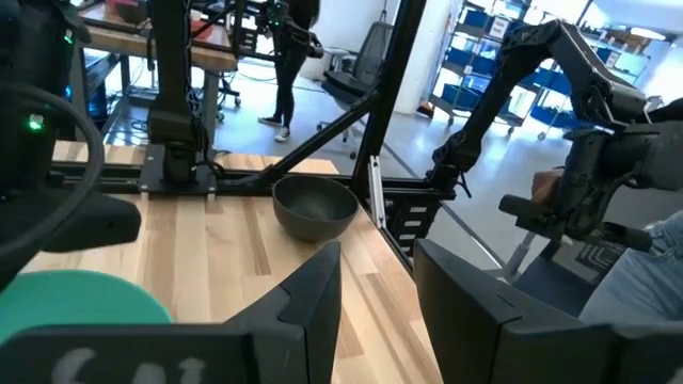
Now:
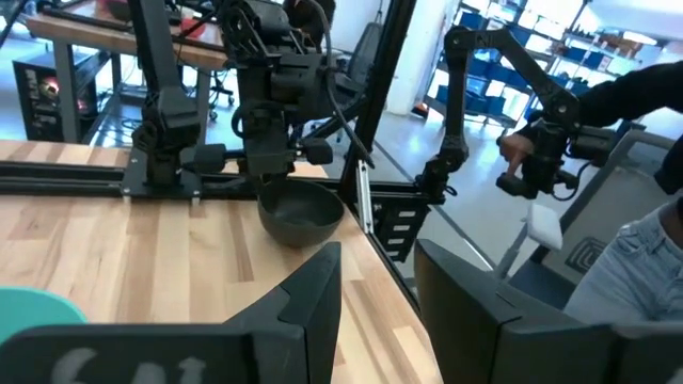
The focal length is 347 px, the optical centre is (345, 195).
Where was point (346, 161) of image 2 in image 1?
[357, 158]
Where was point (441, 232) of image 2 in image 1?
[449, 230]
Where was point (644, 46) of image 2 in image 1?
[652, 41]
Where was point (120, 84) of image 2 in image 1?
[128, 87]
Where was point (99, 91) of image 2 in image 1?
[109, 93]
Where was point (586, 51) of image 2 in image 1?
[593, 47]
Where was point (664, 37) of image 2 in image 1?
[673, 32]
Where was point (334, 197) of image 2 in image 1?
[348, 193]
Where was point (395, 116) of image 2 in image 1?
[401, 115]
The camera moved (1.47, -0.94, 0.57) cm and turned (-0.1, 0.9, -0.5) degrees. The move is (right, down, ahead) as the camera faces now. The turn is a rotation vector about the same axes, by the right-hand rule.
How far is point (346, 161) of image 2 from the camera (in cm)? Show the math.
Match in image 1: (357, 158)
Lens distortion: small
Without the rotation = (357, 158) rotated by (0.1, -0.9, 0.5) degrees = (352, 157)
Parallax in x = 352 − 346 = 6 px, too small to triangulate
Depth by eye ≈ 75.0 cm
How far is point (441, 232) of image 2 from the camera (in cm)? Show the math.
Match in image 1: (449, 230)
Lens distortion: small
Without the rotation = (449, 230) rotated by (0.1, -0.9, 0.5) degrees = (443, 230)
Parallax in x = 443 − 441 = 2 px, too small to triangulate
Depth by eye ≈ 256.3 cm
